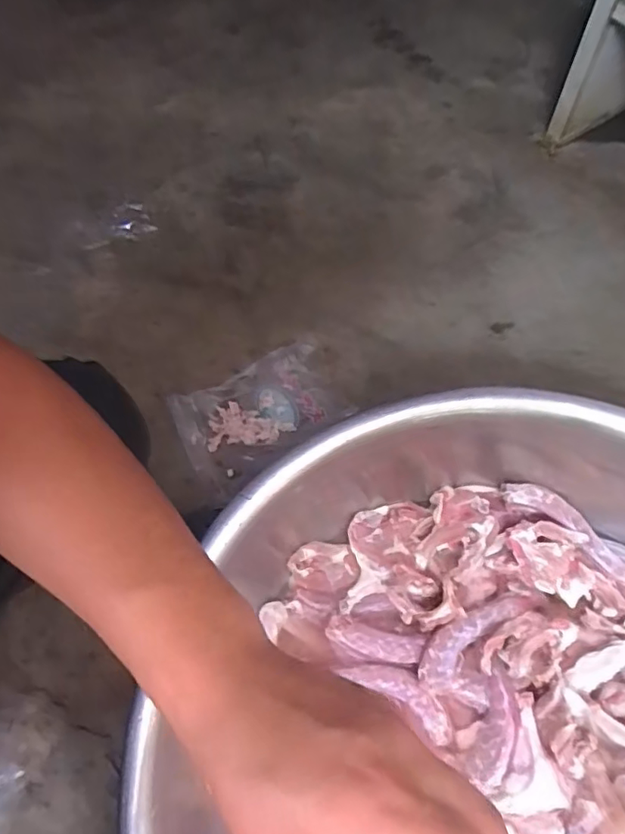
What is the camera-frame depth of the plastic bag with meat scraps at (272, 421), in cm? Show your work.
Opposite edges: (189, 461), (321, 376)
True size parallel to the image plane ≈ 25.5 cm
Size in pixels = √((321 - 189)² + (461 - 376)²) = 157 px
Focal length ≈ 560 px
Distance = focal length · true size / size in pixels = 560 · 25.5 / 157 = 91.0 cm
